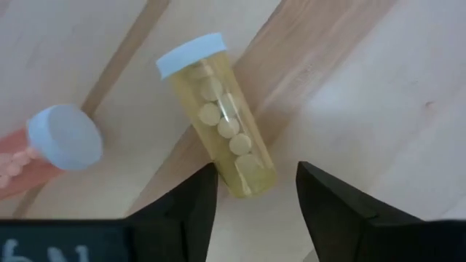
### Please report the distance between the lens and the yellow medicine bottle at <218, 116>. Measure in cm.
8.7 centimetres or so.

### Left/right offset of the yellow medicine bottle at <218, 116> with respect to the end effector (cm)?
That's 1.7 centimetres to the left.

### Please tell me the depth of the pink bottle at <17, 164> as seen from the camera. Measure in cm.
It's about 10.1 centimetres away.

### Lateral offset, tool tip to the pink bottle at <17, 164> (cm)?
For the pink bottle at <17, 164>: 10.5 centimetres to the left.

